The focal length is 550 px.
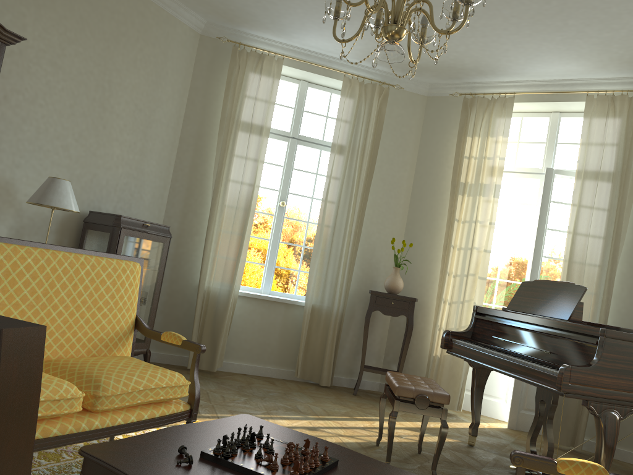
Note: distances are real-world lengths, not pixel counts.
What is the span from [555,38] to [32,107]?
448 centimetres

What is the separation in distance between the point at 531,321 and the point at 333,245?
2.52 metres

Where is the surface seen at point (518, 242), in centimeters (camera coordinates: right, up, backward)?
(222, -6, -604)

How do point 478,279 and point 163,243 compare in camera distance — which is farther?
point 478,279

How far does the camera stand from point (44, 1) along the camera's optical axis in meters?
4.40

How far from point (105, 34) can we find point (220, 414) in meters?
3.44

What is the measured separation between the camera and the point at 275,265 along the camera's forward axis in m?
6.31

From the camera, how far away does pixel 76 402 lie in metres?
2.21

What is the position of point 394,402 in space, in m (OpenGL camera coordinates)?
(0.51, -1.08, -3.58)

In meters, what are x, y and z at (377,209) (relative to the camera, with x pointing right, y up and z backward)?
(0.70, 0.32, -6.32)

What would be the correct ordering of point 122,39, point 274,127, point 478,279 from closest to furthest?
point 122,39 < point 478,279 < point 274,127

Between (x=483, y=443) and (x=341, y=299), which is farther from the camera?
(x=341, y=299)

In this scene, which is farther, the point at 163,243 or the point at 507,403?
the point at 507,403

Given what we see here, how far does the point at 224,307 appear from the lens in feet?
18.3

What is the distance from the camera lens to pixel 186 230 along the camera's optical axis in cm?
578

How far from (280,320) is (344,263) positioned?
37.0 inches

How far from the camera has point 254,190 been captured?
5.72 m

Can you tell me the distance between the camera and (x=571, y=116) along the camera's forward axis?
234 inches

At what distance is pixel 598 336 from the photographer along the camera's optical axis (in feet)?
10.8

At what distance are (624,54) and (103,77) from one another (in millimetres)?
4683

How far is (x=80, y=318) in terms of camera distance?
2774mm

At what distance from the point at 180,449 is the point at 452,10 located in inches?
82.0

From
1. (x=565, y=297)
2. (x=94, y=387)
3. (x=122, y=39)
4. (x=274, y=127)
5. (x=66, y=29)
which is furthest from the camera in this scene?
(x=274, y=127)
